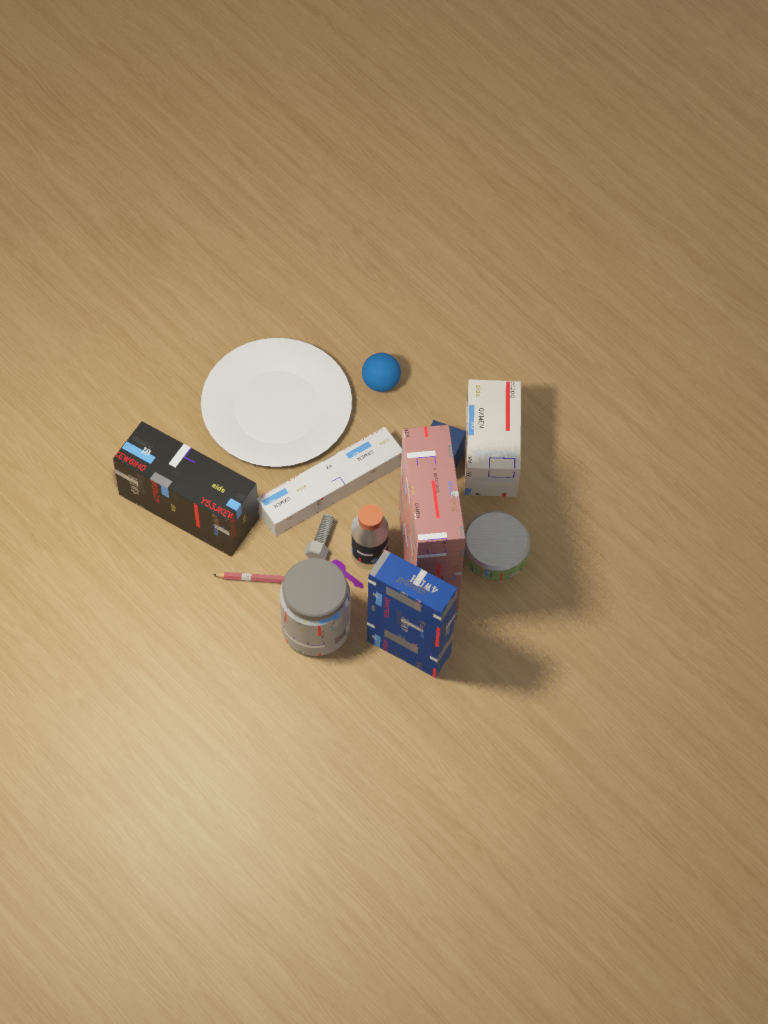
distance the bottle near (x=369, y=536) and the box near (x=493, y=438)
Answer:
0.22 meters
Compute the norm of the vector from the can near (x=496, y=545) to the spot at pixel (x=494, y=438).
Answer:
0.14 meters
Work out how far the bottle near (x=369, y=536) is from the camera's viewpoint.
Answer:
2.73 meters
